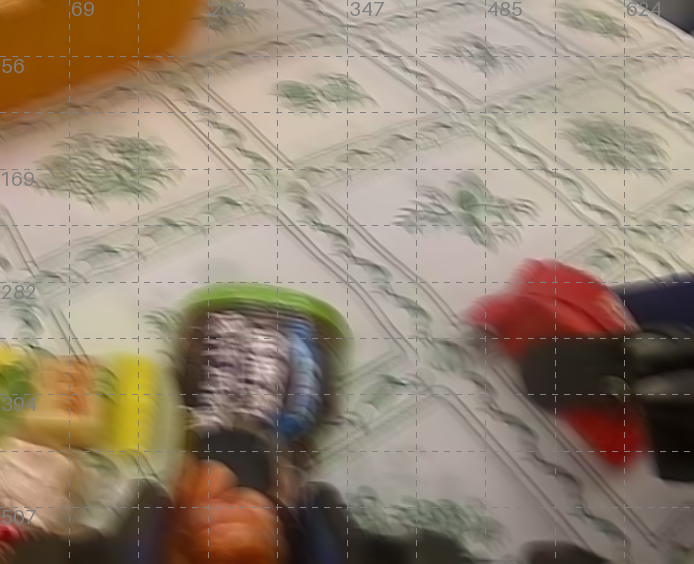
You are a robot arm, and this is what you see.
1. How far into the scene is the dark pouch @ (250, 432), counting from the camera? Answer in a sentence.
The camera sees the dark pouch @ (250, 432) at a depth of 15.4 centimetres.
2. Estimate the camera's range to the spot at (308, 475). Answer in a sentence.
Relative to the camera, the spot at (308, 475) sits at a depth of 17.0 centimetres.
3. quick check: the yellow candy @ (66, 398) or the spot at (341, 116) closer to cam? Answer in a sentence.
Weighing the yellow candy @ (66, 398) against the spot at (341, 116) for camera distance, the nearer is the yellow candy @ (66, 398).
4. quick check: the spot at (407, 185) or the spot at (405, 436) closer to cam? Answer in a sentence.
Of the spot at (407, 185) and the spot at (405, 436), the shallower in depth is the spot at (405, 436).
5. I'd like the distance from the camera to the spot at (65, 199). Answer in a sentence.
The camera is separated from the spot at (65, 199) by 23.8 centimetres.
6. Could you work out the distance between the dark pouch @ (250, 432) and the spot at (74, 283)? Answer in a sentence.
A string stretched from the dark pouch @ (250, 432) to the spot at (74, 283) would measure 9.2 centimetres.
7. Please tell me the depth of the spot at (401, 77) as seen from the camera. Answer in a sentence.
From where the picture was taken, the spot at (401, 77) is about 32.1 centimetres away.
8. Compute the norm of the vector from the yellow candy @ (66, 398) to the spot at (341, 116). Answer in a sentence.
Measured point to point, the yellow candy @ (66, 398) and the spot at (341, 116) are 16.9 centimetres apart.
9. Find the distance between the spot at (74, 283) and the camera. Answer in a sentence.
From where the picture was taken, the spot at (74, 283) is about 21.2 centimetres away.
